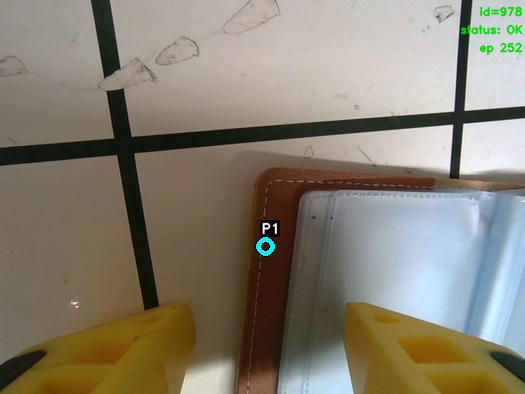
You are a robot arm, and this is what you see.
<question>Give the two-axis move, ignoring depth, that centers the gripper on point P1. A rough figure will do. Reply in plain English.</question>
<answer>Translate 0 mm left and 21 mm up.</answer>
